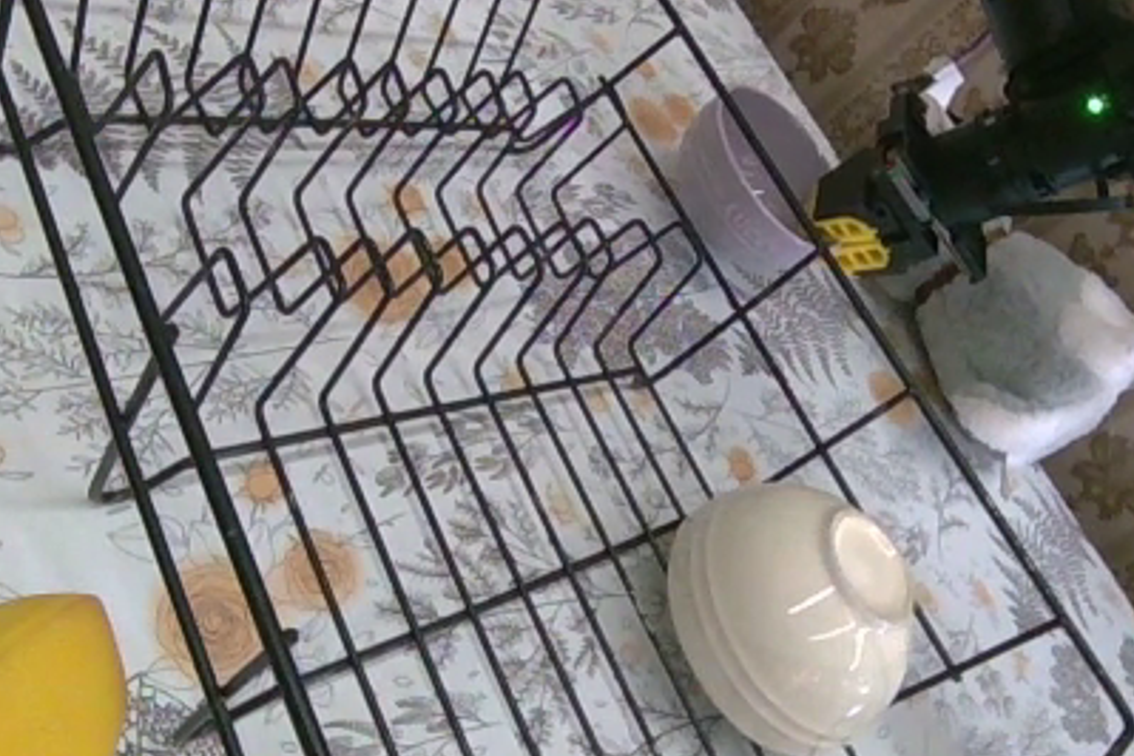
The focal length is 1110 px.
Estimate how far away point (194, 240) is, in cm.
44.4
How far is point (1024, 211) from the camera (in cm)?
59.7
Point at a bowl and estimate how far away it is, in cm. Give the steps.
Location: (791, 598)
Opposite edges: (750, 488), (843, 744)
Size in pixels = √((843 − 750)² + (744 − 488)²) = 272 px
Real size ≈ 10.6 cm
Depth = focal length × real size ÷ size in pixels = 1110 × 10.6 ÷ 272 = 43.3 cm
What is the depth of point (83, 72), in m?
0.462
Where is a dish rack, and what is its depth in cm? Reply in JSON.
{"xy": [495, 507], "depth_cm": 46.3}
